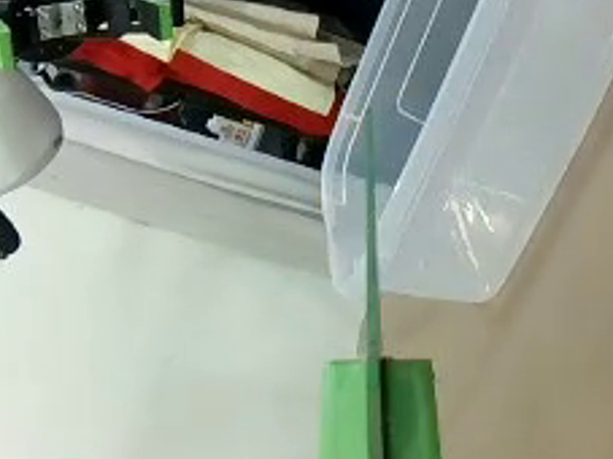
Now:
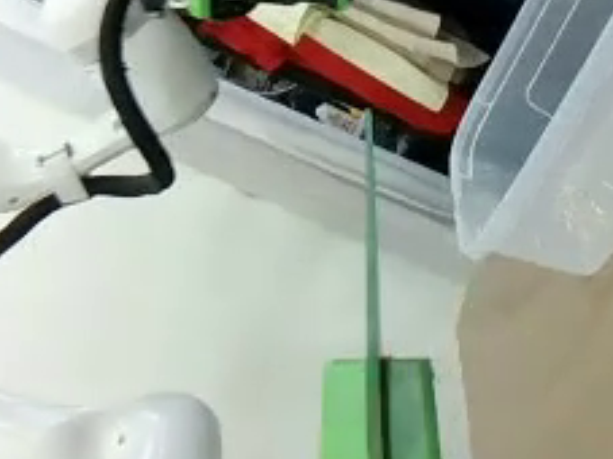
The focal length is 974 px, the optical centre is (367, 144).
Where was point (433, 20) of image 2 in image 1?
[311, 21]
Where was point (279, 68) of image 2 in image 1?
[159, 87]
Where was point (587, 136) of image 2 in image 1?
[461, 150]
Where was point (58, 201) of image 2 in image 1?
out of view
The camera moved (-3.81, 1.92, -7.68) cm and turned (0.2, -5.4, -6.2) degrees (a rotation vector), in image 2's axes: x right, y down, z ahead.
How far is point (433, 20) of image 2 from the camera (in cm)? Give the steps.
Match in image 1: (311, 21)
Lens distortion: small
With the camera's turn undone = (311, 21) rotated by (-0.2, 5.4, 6.2) degrees = (416, 24)
Shift in x = 416 − 433 = -17 px
Pixels from centre = 416 − 367 = 49 px
Depth = (focal length × move right − pixels from centre × move ahead) ÷ shift = (974 × (-3.81) − 49 × (-7.68)) ÷ (-17) = (-3710.94 − (-376.32)) ÷ (-17) = -3334.62 ÷ (-17) = 196.2 cm
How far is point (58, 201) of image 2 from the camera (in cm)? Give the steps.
Match in image 1: out of view, so can't triangulate
Estimated depth ≈ 86.4 cm
